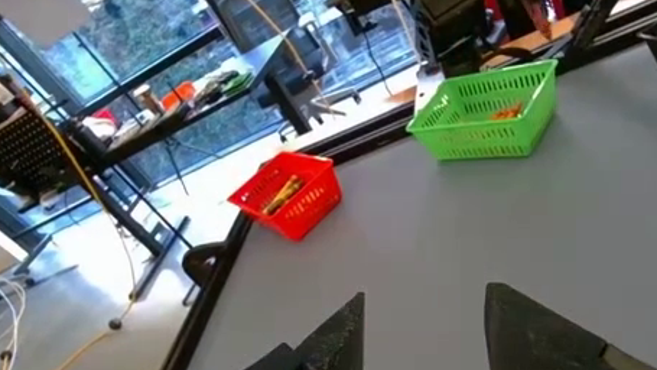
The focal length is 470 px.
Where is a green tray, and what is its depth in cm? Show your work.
Position in the image: (452, 127)
Endpoints: (407, 131), (555, 104)
Size in pixels = sqrt((555 - 407)^2 + (131 - 104)^2) = 150 px
True size: about 16.9 cm
Distance = focal length * true size / size in pixels = 470 * 16.9 / 150 = 53.0 cm
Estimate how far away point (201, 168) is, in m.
3.833
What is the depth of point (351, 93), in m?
3.243
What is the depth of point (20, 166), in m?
2.145
